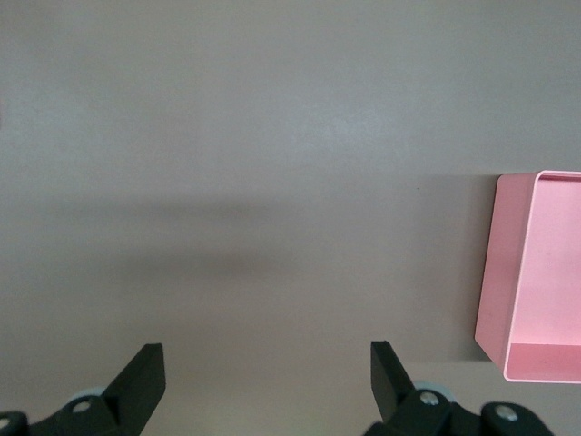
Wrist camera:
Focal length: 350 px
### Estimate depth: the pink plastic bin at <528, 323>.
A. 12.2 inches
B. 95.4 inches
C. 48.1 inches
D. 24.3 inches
D

